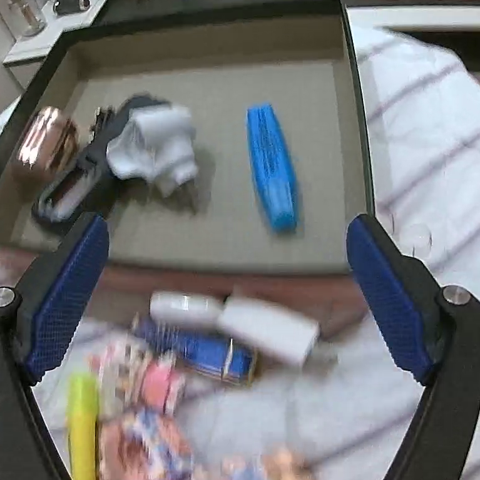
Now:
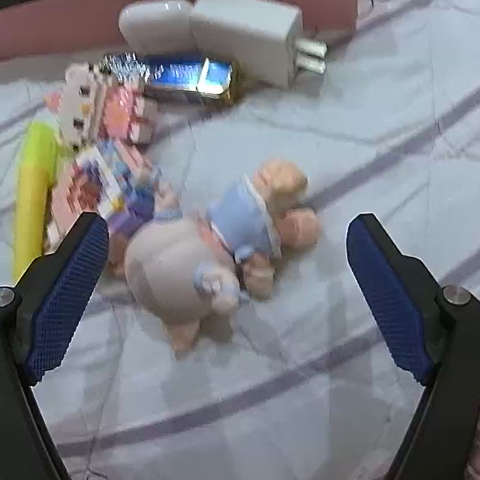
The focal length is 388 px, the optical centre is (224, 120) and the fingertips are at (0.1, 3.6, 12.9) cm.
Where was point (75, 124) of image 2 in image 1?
[117, 394]
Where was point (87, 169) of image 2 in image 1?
[132, 437]
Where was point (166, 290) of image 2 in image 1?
out of view
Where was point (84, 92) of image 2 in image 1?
[124, 371]
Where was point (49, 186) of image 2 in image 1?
[96, 424]
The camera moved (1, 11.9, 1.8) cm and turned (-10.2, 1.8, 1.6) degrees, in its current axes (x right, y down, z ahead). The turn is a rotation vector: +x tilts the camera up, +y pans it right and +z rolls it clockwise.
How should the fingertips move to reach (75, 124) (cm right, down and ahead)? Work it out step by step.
Match in image 1: (117, 394)
Lens distortion: too large to triangulate
Estimated depth ≈ 17.8 cm
Right of the camera ≈ -7.2 cm
Down from the camera ≈ 0.2 cm
From the fingertips = (right, down, depth) - fingertips = (-7.2, 0.2, 17.8) - (0.1, 3.6, 12.9) = (-7.3, -3.4, 4.9) cm
Between the fingers? no
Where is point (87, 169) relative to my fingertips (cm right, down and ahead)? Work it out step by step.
Match in image 1: (132, 437)
Lens distortion: too large to triangulate
Estimated depth ≈ 15.9 cm
Right of the camera ≈ -5.9 cm
Down from the camera ≈ 2.1 cm
From the fingertips = (right, down, depth) - fingertips = (-5.9, 2.1, 15.9) - (0.1, 3.6, 12.9) = (-6.0, -1.5, 3.0) cm
Between the fingers? no
